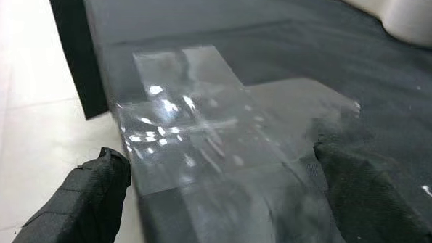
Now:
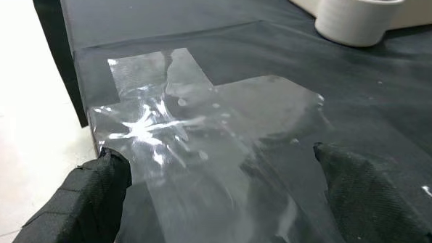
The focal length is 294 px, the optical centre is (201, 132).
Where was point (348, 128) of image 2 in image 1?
[391, 137]
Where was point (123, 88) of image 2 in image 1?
[151, 86]
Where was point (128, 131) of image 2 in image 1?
[158, 132]
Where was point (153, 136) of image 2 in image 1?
[184, 138]
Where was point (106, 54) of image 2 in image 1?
[132, 50]
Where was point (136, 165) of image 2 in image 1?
[167, 168]
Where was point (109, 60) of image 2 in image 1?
[135, 56]
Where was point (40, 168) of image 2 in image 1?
[51, 162]
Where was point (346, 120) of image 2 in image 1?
[388, 129]
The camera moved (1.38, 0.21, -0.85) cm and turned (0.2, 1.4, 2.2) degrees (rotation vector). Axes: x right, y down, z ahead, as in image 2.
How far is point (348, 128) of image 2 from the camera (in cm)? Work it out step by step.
In image 1: (391, 137)
Lens distortion: small
Without the rotation = (391, 137) rotated by (-0.2, -1.4, -2.2) degrees = (381, 131)
Parallax in x = 381 − 348 = 33 px
Pixels from centre = 381 − 201 = 180 px
Depth = (focal length × move right − pixels from centre × move ahead) / parallax = (294 × 1.38 − 180 × (-0.85)) / 33 = (405.72 − (-153)) / 33 = 558.72 / 33 = 16.9 cm
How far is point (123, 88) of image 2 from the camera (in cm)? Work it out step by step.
In image 1: (151, 86)
Lens distortion: small
Without the rotation = (151, 86) rotated by (-0.2, -1.4, -2.2) degrees = (142, 89)
Parallax in x = 142 − 123 = 19 px
Pixels from centre = 142 − 201 = -59 px
Depth = (focal length × move right − pixels from centre × move ahead) / parallax = (294 × 1.38 − (-59) × (-0.85)) / 19 = (405.72 − 50.15) / 19 = 355.57 / 19 = 18.7 cm
